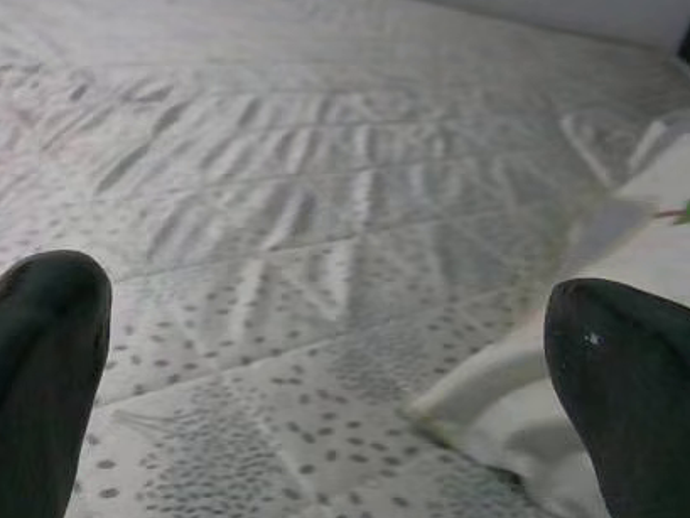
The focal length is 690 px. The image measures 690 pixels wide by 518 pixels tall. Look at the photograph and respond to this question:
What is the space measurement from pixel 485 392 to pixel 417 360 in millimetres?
80

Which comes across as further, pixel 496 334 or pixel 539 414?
pixel 496 334

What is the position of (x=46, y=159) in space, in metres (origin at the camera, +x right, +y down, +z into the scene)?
(-0.251, -0.084, 0.560)

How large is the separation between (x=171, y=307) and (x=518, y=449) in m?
0.22

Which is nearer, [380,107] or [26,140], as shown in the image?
[26,140]

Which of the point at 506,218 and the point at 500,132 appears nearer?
the point at 506,218

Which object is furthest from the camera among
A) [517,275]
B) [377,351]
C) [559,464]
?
[517,275]

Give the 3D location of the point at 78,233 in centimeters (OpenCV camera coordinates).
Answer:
(-19.2, -1.8, 48.2)

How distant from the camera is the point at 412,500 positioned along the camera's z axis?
356mm

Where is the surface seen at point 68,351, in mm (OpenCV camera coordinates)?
(-33, 11, 81)

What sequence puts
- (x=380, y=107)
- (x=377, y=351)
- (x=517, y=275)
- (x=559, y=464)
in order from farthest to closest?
1. (x=380, y=107)
2. (x=517, y=275)
3. (x=377, y=351)
4. (x=559, y=464)

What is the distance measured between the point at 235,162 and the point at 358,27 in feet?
1.91

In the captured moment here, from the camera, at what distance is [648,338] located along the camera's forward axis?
0.271 feet

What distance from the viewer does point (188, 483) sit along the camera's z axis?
0.33 m

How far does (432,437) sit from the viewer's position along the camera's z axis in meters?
0.40

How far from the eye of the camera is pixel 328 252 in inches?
21.13

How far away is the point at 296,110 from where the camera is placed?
764 millimetres

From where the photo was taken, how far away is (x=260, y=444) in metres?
0.36

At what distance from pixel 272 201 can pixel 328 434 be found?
25.6 cm

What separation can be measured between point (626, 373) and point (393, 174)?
1.997ft

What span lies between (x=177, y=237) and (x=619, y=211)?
0.31m

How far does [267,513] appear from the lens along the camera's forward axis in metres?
0.33

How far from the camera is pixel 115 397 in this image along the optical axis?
1.197 feet
